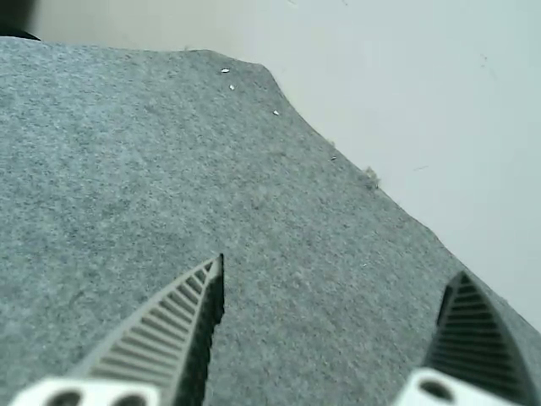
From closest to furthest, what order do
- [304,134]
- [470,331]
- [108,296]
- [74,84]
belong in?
[470,331], [108,296], [74,84], [304,134]

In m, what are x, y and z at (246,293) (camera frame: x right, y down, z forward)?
(-0.015, 0.055, 0.243)

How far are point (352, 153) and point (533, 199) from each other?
208 millimetres

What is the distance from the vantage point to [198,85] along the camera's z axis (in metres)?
0.393

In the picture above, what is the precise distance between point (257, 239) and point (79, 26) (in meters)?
0.658

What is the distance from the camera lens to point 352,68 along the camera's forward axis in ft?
1.578

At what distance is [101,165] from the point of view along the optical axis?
0.868 feet

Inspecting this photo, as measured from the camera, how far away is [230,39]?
0.555 meters

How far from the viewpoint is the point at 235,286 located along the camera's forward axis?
243mm

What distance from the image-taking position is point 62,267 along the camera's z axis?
20.6 cm

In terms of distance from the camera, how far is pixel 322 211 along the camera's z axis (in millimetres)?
341

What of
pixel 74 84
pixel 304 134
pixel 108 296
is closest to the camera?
pixel 108 296

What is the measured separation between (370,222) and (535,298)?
229 millimetres

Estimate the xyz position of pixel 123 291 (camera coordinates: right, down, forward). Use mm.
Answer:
(-80, 46, 212)

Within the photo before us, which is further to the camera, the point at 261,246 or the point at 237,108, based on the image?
the point at 237,108

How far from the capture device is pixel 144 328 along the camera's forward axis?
9.2 centimetres

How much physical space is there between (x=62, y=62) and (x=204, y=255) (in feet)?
0.684

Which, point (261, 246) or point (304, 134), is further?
point (304, 134)

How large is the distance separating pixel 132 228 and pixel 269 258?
0.310ft

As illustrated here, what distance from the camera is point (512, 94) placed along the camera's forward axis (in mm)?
396

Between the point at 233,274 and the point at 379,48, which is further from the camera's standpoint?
the point at 379,48

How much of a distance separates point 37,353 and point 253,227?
15.6 centimetres

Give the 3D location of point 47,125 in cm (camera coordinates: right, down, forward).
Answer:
(-15.4, -5.7, 26.7)
